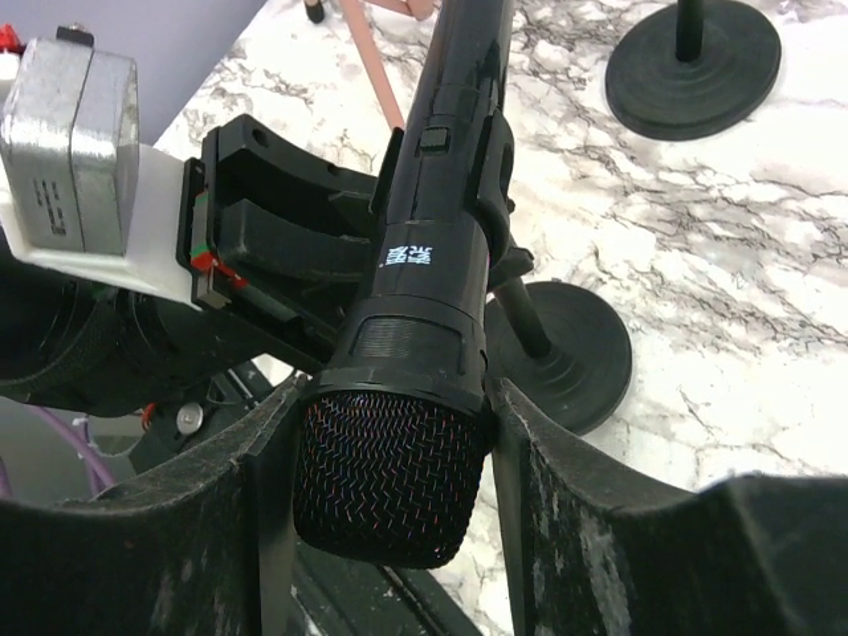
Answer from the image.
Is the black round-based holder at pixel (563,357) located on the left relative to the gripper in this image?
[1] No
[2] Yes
[1]
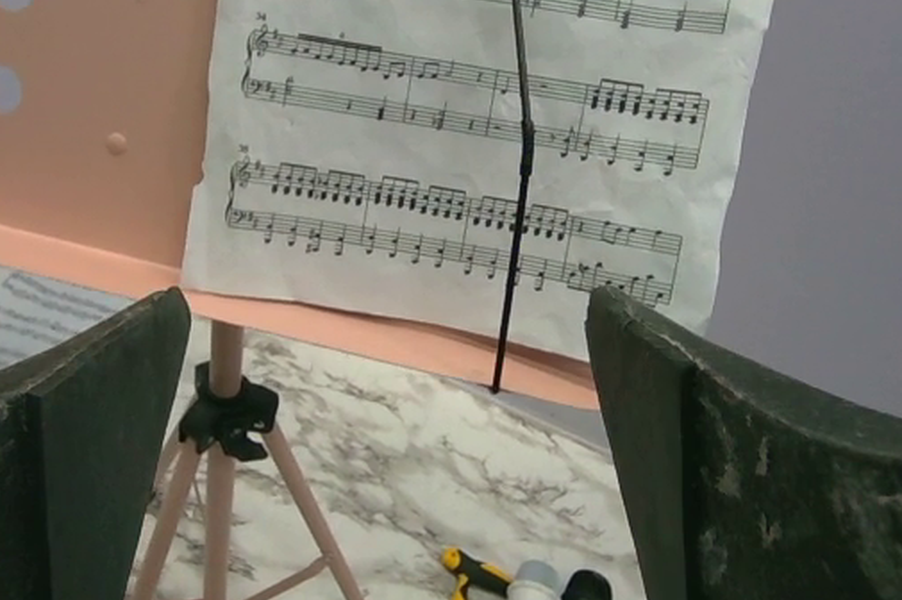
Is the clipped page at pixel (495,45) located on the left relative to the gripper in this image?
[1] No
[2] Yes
[1]
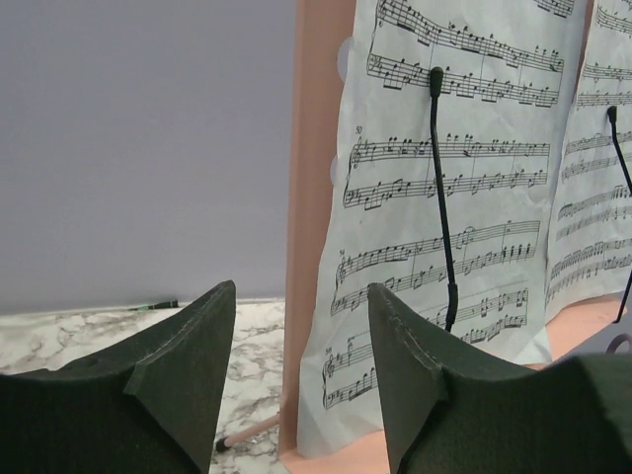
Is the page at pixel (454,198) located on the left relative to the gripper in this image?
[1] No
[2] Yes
[1]
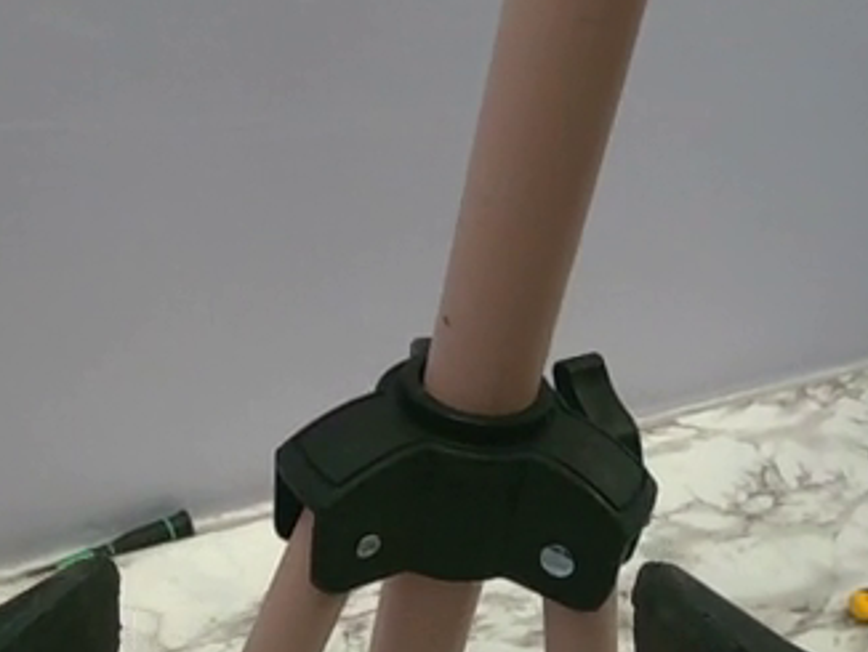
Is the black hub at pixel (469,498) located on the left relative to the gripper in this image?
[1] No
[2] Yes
[1]
